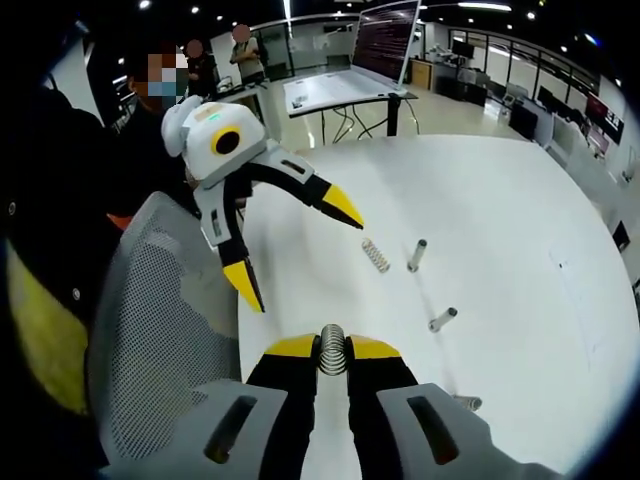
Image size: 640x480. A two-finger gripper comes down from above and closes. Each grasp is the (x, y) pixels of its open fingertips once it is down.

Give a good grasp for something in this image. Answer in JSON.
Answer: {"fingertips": [[434, 309], [450, 331]]}

